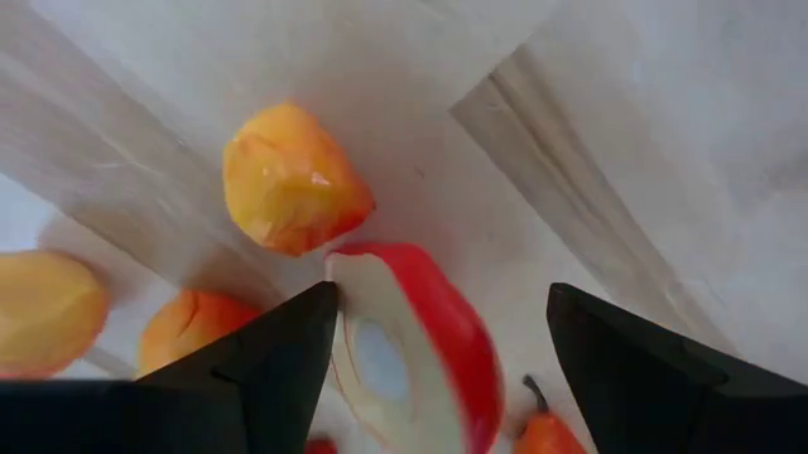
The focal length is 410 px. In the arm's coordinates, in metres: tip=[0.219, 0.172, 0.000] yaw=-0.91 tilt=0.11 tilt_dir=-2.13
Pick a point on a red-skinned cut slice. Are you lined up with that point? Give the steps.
Red-skinned cut slice: pixel (417, 353)
Where the gripper would land: (445, 299)
Error right in the image ≈ -0.009 m
Error up in the image ≈ -0.002 m
Image right, in the arm's axes = (cos(yaw), sin(yaw)) = (cos(-0.91), sin(-0.91)) = (0.614, -0.790)
Image up, in the arm's axes = (-sin(yaw), cos(yaw)) = (0.790, 0.614)
Move = error right · image right + error up · image up = -0.009 · (0.614, -0.790) + (-0.002) · (0.790, 0.614) = (-0.007, 0.006) m
New position = tip + move = (0.219, 0.172) + (-0.007, 0.006) = (0.212, 0.178) m
Distance to move = √((-0.007)² + 0.006²) = 0.009 m
Lined up (within 0.02 m)? 0.009 < 0.02, so yes
